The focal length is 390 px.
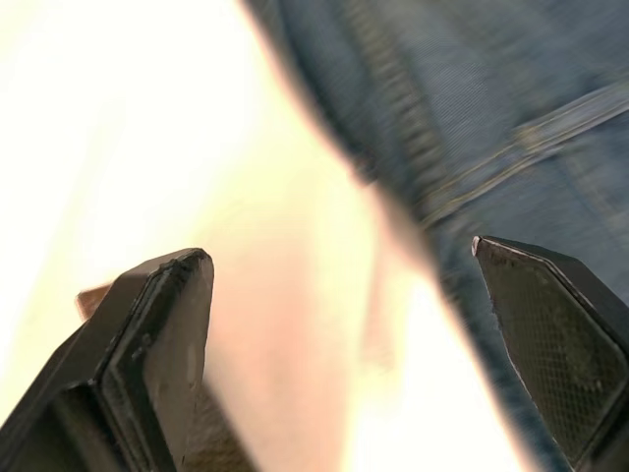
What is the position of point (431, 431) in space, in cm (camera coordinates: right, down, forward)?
(4.8, 8.3, 15.7)

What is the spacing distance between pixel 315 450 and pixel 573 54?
21.0 centimetres

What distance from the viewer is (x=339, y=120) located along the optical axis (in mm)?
204

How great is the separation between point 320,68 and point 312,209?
0.267ft

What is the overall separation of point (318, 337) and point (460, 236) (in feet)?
0.252

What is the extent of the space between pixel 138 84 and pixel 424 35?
15.8 centimetres

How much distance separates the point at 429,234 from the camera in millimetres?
177

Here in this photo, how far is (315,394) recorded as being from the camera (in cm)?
16.2

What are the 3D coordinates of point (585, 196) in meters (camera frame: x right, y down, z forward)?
(0.113, -0.015, 0.158)

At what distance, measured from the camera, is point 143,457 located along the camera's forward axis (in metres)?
0.062

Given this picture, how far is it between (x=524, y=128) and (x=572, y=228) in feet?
0.157

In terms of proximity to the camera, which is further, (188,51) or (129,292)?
(188,51)

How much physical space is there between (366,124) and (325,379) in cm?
12.4

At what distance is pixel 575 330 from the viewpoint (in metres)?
0.065

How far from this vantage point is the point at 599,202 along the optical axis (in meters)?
0.156

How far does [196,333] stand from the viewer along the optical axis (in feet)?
0.278

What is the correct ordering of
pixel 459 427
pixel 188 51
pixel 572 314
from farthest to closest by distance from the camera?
1. pixel 188 51
2. pixel 459 427
3. pixel 572 314

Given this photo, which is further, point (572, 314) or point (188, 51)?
point (188, 51)

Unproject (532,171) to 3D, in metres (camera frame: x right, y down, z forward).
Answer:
(0.093, -0.026, 0.163)

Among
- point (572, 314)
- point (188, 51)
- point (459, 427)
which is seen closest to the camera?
point (572, 314)

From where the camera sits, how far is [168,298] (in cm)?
7.0

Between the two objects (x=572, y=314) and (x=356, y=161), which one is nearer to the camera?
(x=572, y=314)

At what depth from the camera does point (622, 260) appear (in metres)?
0.148
